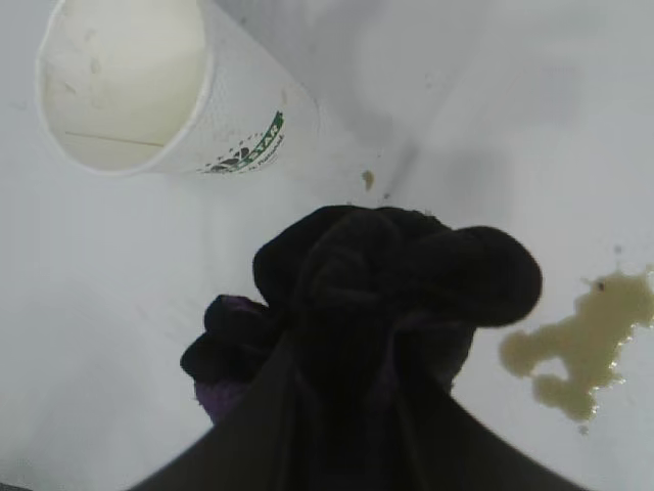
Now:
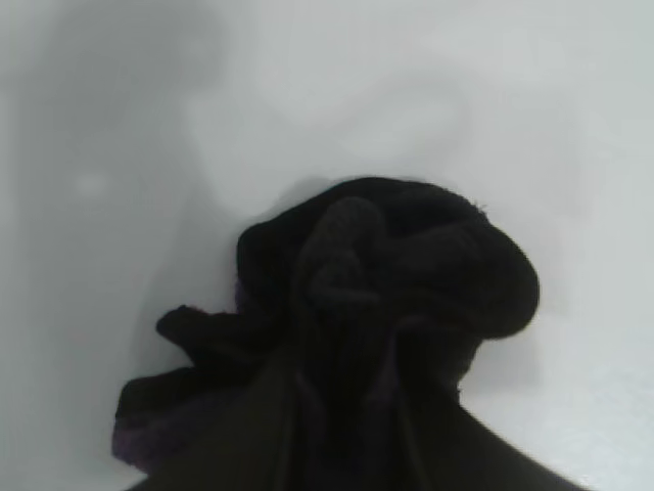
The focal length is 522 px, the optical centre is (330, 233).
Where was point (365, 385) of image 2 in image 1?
on the gripper
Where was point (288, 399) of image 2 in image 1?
on the gripper
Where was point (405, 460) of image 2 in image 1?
on the gripper
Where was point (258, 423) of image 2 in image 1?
on the gripper
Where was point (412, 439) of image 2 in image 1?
on the gripper
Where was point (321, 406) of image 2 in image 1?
on the gripper
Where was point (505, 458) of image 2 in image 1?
on the gripper
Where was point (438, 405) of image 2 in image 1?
on the gripper
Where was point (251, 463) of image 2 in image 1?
on the gripper
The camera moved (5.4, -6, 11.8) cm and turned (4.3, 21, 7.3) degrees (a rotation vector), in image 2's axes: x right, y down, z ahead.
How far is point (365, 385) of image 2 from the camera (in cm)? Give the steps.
Match in image 1: it moves with the camera, so can't triangulate
Estimated depth ≈ 10.1 cm
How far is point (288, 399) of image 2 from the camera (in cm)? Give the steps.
Match in image 1: it moves with the camera, so can't triangulate
Estimated depth ≈ 8.8 cm
